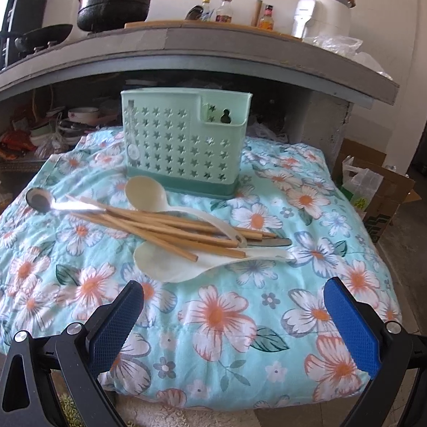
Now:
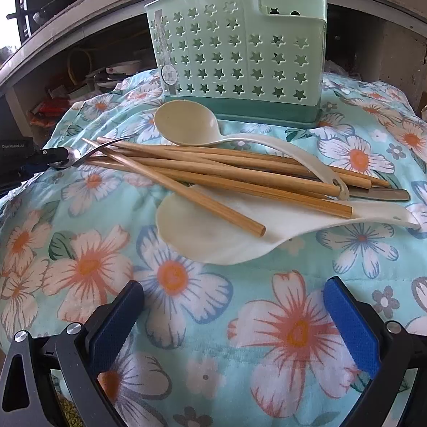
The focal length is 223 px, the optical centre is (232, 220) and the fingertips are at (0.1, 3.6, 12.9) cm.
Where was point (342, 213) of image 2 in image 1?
[240, 255]
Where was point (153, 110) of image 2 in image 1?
[118, 176]
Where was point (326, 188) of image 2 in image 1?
[229, 243]
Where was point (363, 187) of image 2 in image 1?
[257, 238]
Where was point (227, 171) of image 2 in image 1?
[172, 232]
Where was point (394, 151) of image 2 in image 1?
[285, 212]
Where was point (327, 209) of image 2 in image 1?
[231, 253]
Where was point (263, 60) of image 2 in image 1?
[198, 153]
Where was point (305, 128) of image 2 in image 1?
[224, 199]
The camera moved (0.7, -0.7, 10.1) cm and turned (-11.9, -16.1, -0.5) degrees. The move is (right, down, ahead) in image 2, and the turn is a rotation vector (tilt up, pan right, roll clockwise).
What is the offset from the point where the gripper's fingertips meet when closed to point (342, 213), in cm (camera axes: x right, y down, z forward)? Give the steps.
In image 1: (240, 255)
Lens distortion: too large to triangulate
Estimated depth: about 11.5 cm
Right of the camera: about 6.3 cm
Down from the camera: about -0.4 cm
From the fingertips = (right, down, depth) - fingertips = (6.3, -0.4, 11.5) - (0.1, 3.6, 12.9) = (6.2, -4.0, -1.4) cm
Between the fingers? no
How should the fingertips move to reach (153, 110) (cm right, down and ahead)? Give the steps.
In image 1: (118, 176)
Lens distortion: too large to triangulate
Estimated depth: about 23.9 cm
Right of the camera: about -9.8 cm
Down from the camera: about -13.7 cm
From the fingertips = (right, down, depth) - fingertips = (-9.8, -13.7, 23.9) - (0.1, 3.6, 12.9) = (-9.9, -17.3, 11.0) cm
Between the fingers? no
